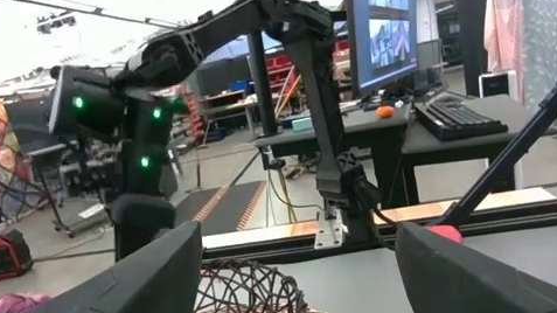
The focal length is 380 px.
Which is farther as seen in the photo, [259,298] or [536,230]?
[536,230]

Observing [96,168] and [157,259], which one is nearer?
[157,259]

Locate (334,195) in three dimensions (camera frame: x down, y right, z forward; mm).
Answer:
(67, 94, 644)

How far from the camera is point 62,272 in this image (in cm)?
295.3

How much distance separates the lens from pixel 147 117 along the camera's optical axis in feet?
1.401

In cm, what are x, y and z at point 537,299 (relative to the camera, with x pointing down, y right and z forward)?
(2.4, 4.3, 6.3)

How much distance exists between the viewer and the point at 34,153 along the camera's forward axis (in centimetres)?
365.4

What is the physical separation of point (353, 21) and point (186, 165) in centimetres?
455.4

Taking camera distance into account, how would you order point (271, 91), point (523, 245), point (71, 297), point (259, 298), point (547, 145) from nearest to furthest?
point (71, 297)
point (259, 298)
point (523, 245)
point (271, 91)
point (547, 145)

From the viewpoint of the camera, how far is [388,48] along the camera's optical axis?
1139mm

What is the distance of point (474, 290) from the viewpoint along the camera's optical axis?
0.073 meters

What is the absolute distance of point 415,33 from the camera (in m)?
1.433

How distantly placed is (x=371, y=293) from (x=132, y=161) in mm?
371

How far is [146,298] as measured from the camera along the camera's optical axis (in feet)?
0.221

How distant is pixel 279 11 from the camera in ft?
1.718

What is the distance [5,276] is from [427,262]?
3.955 m

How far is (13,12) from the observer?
4.367m

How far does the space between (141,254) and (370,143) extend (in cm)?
101.1

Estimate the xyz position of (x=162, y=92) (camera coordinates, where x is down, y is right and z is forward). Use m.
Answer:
(-0.078, -0.143, 0.466)

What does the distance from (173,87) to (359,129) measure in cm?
66.8

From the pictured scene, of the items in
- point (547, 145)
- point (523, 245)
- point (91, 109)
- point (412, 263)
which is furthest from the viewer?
point (547, 145)

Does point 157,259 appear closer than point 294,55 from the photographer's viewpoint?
Yes

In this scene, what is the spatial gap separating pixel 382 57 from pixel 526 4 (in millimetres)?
3472
